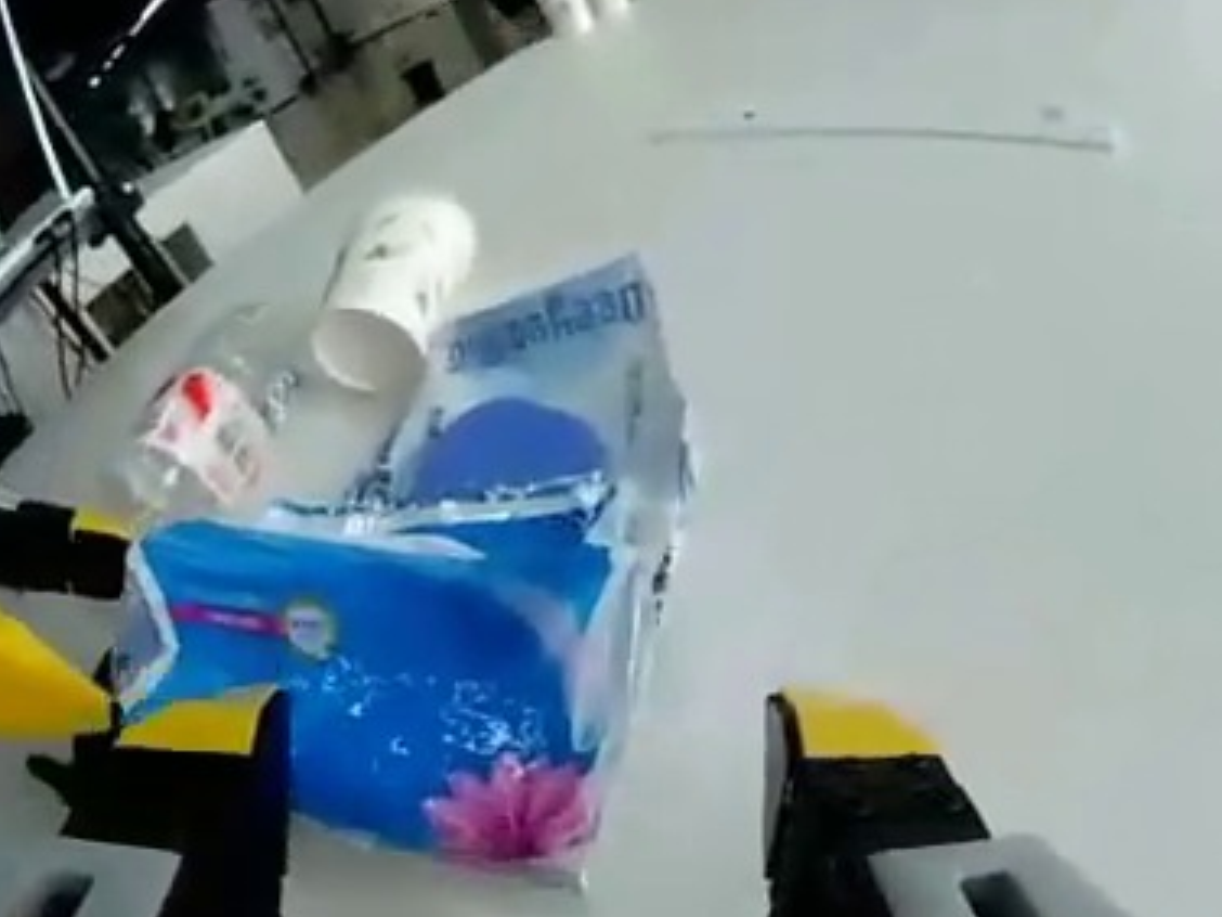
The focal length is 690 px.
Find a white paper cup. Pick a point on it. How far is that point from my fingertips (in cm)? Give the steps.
Where the fingertips would meet: pixel (573, 678), depth: about 12.8 cm
White paper cup: pixel (407, 258), depth: about 29.8 cm
Forward = object depth - fingertip depth = 29.8 - 12.8 = 17.0 cm
Right of the fingertips: about -6.0 cm
Down from the fingertips: about -11.8 cm
Distance = sqrt(forward^2 + right^2 + down^2) = sqrt(17.0^2 + (-6.0)^2 + (-11.8)^2) = 21.5 cm
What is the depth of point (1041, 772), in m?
0.10
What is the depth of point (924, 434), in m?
0.18
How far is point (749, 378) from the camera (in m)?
0.23
